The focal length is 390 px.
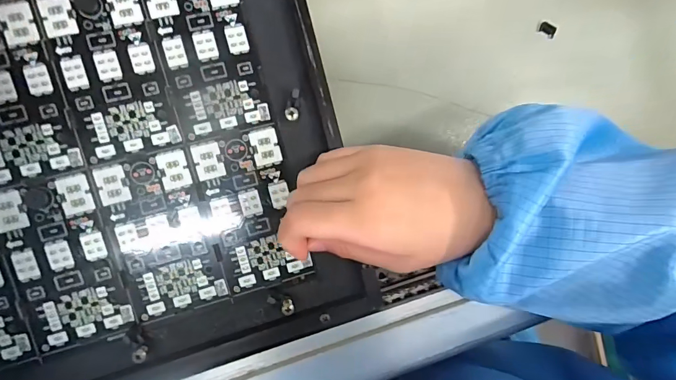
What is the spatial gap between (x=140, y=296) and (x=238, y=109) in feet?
0.426

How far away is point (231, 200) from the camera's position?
0.244m

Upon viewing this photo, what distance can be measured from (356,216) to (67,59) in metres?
0.190

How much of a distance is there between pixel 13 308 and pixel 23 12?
0.170m

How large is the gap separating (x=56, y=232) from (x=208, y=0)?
6.49 inches

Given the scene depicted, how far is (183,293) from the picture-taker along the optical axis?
241mm

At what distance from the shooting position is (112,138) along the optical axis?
0.751 ft

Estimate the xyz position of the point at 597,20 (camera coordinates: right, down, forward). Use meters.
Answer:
(0.274, -0.179, 0.408)

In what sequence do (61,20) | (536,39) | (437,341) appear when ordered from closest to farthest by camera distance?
(61,20) < (437,341) < (536,39)

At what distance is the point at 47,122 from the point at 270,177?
130 millimetres

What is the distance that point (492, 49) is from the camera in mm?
385

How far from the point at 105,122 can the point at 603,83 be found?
1.525ft

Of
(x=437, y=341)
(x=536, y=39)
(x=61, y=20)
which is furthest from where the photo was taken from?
(x=536, y=39)

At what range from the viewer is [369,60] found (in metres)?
0.355

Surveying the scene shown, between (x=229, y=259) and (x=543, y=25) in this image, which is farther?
(x=543, y=25)

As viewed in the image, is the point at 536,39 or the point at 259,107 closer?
the point at 259,107

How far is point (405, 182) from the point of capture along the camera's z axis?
0.198 metres

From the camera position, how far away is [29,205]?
0.223 meters

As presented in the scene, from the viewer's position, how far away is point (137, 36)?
22.8 centimetres

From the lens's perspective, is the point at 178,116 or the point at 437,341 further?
the point at 437,341

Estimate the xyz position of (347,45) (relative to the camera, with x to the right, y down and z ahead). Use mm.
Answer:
(9, -130, 348)

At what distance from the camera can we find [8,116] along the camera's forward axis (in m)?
0.219

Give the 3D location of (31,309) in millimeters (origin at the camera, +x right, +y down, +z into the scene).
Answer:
(-180, 70, 227)
